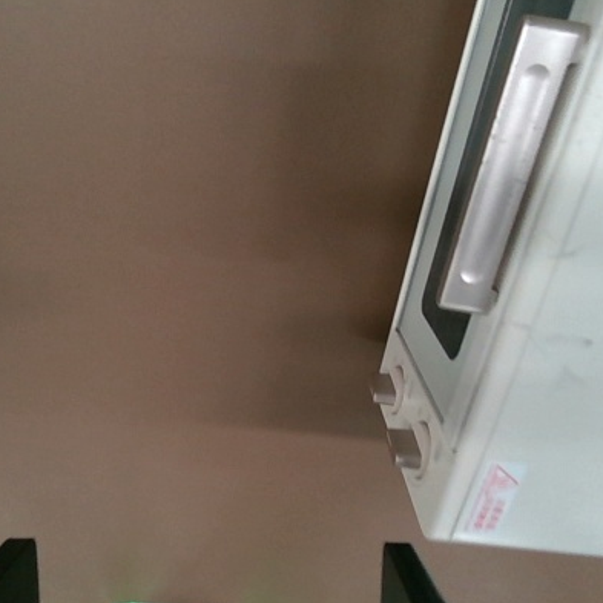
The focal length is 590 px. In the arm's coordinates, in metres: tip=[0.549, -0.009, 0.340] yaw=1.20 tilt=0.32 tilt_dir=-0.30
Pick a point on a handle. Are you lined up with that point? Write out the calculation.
Handle: at (550, 43)
Where the gripper would land: (235, 218)
Gap right in the picture ~ 0.138 m
Gap up in the picture ~ 0.118 m
Picture right, in the arm's axes = (cos(yaw), sin(yaw)) = (cos(1.20), sin(1.20)) = (0.362, 0.932)
Picture up, in the arm's axes = (-sin(yaw), cos(yaw)) = (-0.932, 0.362)
Move = gap right * picture right + gap up * picture up = 0.138 * (0.362, 0.932) + 0.118 * (-0.932, 0.362) = (-0.060, 0.171) m
Goal = tip + move = (0.549, -0.009) + (-0.060, 0.171) = (0.489, 0.162) m
Length of the move = sqrt((-0.060)**2 + 0.171**2) = 0.181 m
Lined up (within 0.02 m)? 0.181 >= 0.02, so no
